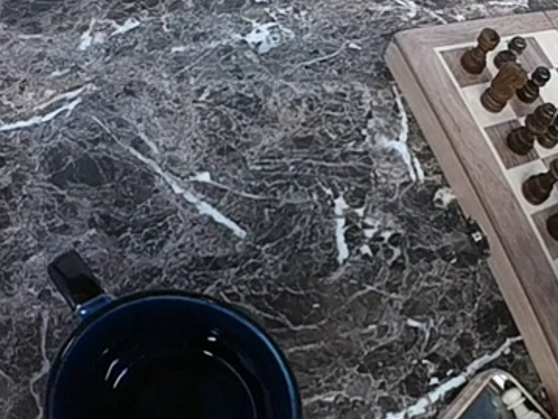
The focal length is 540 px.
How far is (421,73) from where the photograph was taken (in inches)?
12.56

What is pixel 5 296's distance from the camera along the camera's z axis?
0.258m

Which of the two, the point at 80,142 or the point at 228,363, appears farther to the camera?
the point at 80,142

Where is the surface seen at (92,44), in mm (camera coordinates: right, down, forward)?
(-124, -106, 326)

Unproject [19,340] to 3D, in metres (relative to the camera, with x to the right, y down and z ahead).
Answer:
(-0.135, 0.068, 0.250)

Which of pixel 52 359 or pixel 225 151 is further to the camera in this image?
pixel 225 151

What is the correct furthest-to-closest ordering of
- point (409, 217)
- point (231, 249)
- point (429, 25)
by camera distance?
1. point (429, 25)
2. point (409, 217)
3. point (231, 249)

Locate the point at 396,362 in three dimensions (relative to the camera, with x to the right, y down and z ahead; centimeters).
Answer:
(6.1, 8.1, 27.1)

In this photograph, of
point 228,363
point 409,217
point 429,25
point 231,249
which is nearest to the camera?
point 228,363

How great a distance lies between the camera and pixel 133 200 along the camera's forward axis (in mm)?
289

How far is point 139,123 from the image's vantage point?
30.8cm

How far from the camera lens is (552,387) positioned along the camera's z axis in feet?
0.870

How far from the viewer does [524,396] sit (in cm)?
25.8

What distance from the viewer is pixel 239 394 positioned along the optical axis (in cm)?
24.1

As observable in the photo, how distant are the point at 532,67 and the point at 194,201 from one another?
0.809 feet

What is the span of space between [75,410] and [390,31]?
1.030ft

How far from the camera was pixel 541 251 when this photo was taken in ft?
0.919

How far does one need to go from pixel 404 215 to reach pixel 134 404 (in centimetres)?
18.1

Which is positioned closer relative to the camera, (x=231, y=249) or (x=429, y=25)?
(x=231, y=249)

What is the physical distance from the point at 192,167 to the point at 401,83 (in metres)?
0.146

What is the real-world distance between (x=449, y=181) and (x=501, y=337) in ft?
0.327

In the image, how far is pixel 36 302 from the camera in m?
0.259

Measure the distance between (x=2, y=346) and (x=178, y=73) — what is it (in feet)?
0.627
